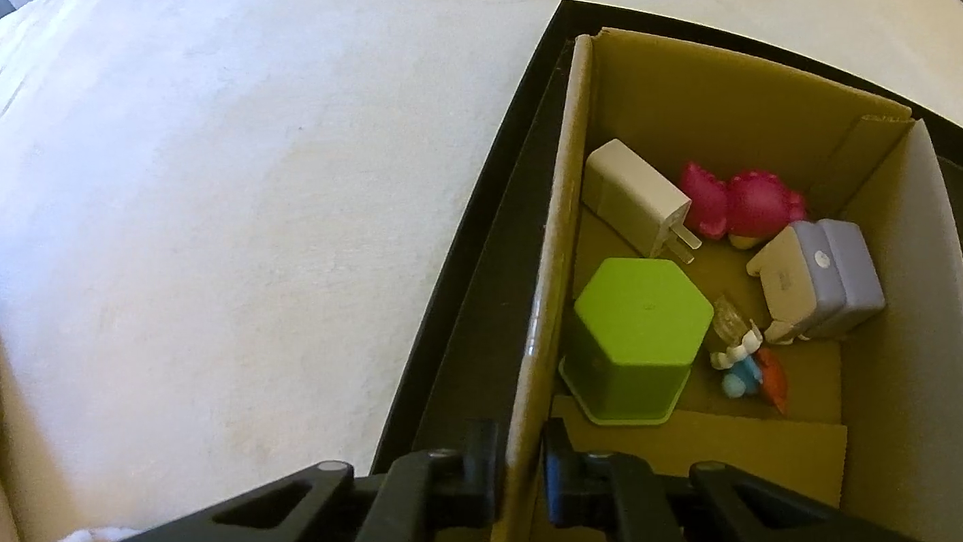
1. Measuring in pixels up from the bottom edge of the photo, is the green hexagonal block at 639,323 at a greater height than the white charger?
no
2. Someone sees this photo reflected in a mirror. Which half, left or right, should they look at to find the pink toy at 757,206?
left
